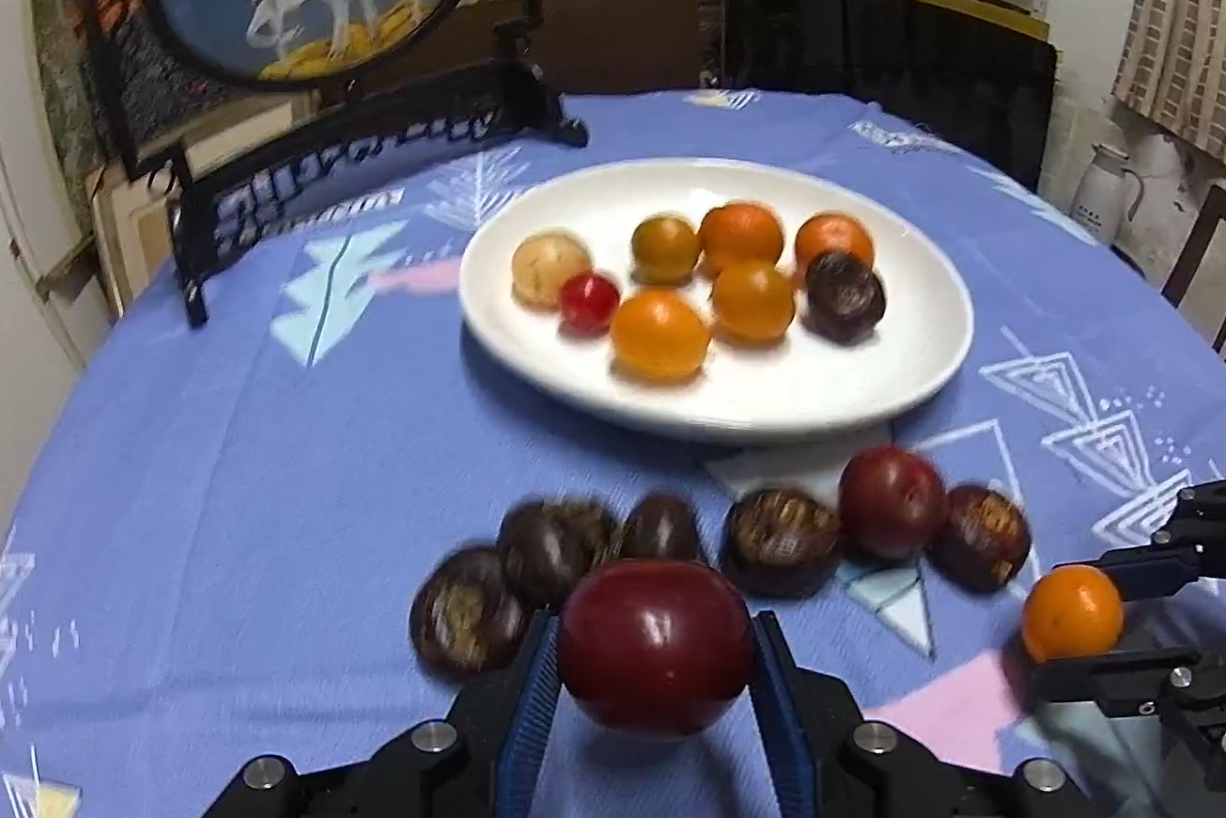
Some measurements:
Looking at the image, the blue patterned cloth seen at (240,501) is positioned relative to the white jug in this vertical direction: down.
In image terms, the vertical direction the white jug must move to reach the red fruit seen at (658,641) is down.
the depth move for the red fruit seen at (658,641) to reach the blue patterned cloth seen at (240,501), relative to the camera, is farther
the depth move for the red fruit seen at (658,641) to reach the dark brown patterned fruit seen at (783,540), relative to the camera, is farther
